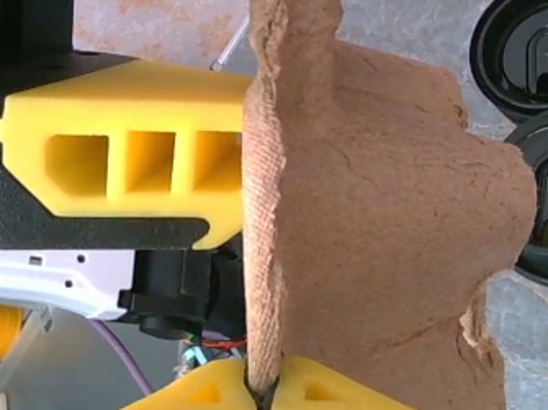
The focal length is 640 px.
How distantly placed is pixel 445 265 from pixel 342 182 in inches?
1.07

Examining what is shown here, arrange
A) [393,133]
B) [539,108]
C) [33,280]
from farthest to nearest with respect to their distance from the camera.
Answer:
1. [33,280]
2. [539,108]
3. [393,133]

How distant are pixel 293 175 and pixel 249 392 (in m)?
0.028

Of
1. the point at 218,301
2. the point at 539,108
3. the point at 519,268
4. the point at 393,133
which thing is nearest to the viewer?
the point at 393,133

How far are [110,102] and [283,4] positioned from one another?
3.7cm

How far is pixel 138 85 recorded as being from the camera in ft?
0.374

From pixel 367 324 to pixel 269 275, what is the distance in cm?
3.1

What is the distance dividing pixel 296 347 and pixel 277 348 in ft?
0.048

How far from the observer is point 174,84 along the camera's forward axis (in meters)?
0.119

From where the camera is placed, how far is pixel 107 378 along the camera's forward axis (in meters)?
0.696

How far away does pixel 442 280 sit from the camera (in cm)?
10.7

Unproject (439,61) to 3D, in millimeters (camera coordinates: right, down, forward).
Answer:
(132, -115, 502)

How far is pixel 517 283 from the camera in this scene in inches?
16.51

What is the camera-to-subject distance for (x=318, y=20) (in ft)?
0.262

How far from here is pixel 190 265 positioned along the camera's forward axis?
471 millimetres

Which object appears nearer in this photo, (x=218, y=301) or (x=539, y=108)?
(x=539, y=108)

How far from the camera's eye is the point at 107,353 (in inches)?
27.83

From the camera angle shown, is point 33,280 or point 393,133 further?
point 33,280

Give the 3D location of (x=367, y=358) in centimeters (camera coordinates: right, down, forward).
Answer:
(1.5, 2.5, 10.7)

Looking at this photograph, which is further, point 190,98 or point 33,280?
point 33,280

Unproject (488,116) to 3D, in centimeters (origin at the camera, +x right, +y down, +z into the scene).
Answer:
(15.5, -6.4, 46.0)

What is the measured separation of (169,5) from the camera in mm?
717

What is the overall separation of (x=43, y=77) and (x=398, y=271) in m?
0.071
